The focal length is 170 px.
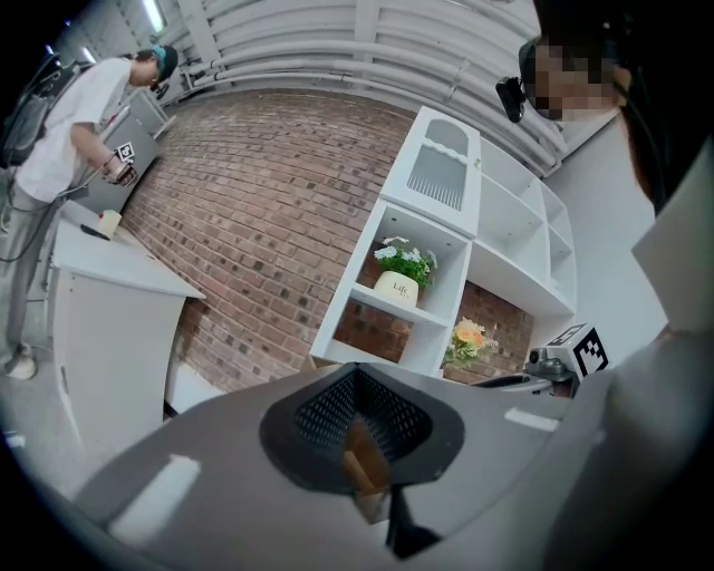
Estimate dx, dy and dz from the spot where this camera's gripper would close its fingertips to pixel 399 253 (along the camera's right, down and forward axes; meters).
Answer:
(0.109, -0.127, 0.335)

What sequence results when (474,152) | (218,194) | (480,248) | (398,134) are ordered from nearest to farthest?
(480,248)
(474,152)
(218,194)
(398,134)

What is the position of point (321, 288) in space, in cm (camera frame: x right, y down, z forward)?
(-14.6, 3.2, 69.3)

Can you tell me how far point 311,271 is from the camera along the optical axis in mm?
703

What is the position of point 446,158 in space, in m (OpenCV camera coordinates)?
(0.321, -0.435, 0.480)

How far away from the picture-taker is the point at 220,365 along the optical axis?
589 mm

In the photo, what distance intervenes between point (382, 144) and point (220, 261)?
1.125m

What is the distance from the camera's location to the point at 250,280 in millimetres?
673

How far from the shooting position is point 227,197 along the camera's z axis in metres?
0.740

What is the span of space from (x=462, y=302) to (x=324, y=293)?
635mm

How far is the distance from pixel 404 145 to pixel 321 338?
0.641m

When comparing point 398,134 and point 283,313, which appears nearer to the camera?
point 283,313

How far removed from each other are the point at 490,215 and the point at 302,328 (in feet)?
3.190

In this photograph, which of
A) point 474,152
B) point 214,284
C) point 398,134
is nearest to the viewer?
point 474,152

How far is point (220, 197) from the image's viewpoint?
73.8cm

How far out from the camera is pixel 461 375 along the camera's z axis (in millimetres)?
649

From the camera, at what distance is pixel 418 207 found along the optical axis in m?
0.418

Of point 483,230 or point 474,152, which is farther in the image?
point 483,230

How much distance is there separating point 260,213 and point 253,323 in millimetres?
526

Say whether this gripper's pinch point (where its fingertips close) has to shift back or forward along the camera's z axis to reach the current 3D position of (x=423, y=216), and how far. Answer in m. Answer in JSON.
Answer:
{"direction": "forward", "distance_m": 0.319}

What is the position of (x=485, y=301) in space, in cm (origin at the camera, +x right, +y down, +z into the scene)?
(65.1, 10.6, 72.5)

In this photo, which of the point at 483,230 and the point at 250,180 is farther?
the point at 250,180

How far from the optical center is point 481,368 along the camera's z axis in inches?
26.04

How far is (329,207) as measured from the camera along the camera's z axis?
30.04 inches

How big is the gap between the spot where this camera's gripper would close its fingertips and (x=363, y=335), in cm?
57.6

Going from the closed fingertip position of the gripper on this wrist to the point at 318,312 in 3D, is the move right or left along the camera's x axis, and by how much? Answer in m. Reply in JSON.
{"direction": "left", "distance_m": 0.164}

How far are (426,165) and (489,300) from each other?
2.319 feet
